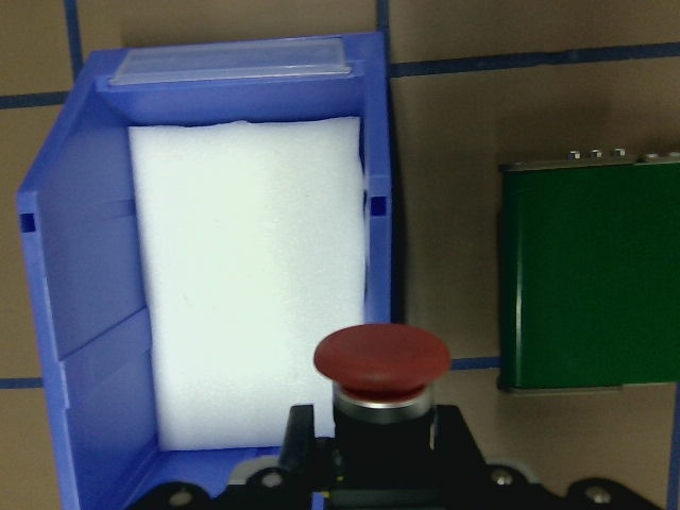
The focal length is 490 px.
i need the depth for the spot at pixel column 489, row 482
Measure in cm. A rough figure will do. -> 11 cm.
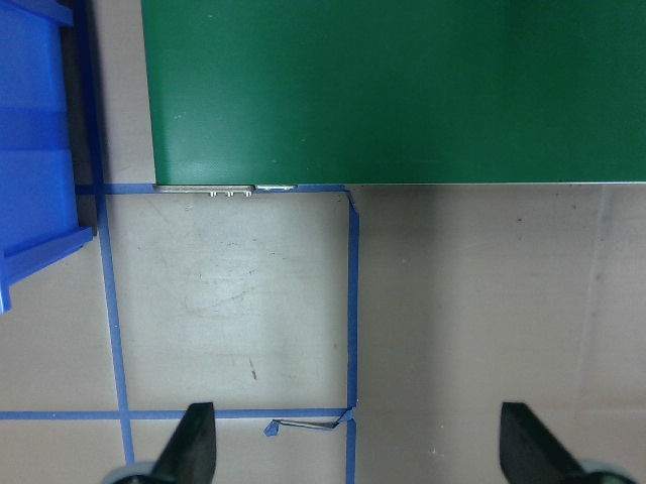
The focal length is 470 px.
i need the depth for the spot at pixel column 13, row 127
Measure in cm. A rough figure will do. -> 35 cm.
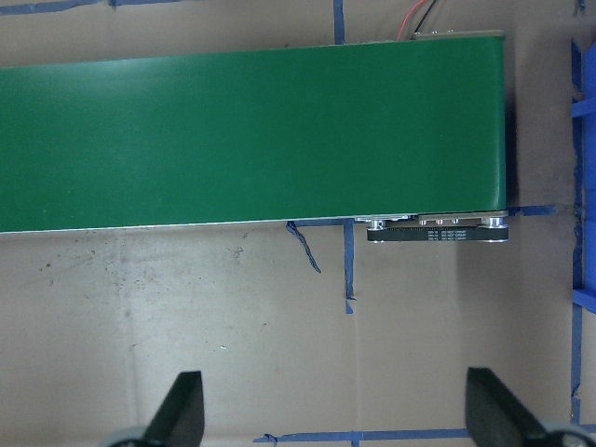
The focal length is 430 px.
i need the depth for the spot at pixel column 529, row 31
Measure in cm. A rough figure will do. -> 44 cm.
